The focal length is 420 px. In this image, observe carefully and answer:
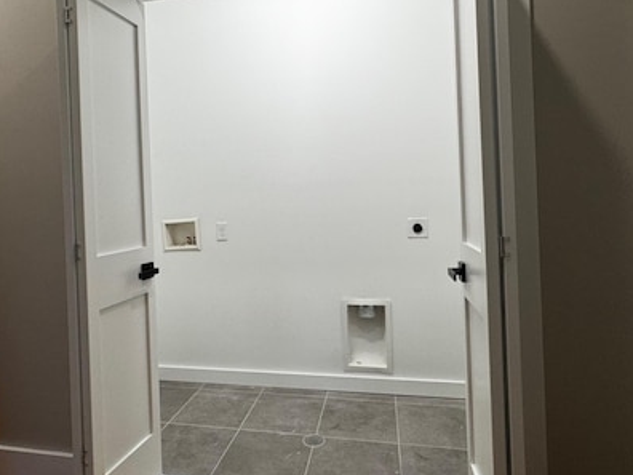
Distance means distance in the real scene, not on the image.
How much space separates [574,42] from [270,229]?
1.99 m

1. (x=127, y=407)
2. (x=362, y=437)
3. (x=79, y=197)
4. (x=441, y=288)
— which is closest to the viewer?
(x=79, y=197)

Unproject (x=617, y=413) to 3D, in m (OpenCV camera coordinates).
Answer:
(1.02, 0.59, 1.57)

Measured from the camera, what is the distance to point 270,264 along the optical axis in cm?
294

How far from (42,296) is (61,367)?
1.06 feet

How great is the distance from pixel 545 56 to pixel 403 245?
1.49 m

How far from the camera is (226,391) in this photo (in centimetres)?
291

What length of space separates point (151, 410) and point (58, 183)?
109cm

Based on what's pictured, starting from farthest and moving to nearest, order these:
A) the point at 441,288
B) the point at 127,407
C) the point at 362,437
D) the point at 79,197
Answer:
the point at 441,288, the point at 362,437, the point at 127,407, the point at 79,197

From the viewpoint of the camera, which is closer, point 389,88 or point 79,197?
point 79,197

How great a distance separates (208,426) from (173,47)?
2503 mm

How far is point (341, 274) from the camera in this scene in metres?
2.87

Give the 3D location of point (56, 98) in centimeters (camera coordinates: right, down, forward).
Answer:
(-116, -62, 178)

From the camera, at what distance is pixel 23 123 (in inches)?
71.2

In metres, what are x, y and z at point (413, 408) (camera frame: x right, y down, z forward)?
(0.56, 0.99, 2.64)

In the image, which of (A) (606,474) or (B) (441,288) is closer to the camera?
(A) (606,474)

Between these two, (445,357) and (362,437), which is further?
(445,357)

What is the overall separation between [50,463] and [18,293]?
760mm

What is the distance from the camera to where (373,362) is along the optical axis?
2890mm

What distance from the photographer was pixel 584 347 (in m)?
1.56

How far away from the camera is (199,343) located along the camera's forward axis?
306 centimetres

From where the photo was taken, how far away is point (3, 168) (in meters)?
1.84

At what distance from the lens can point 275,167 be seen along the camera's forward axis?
9.40 ft
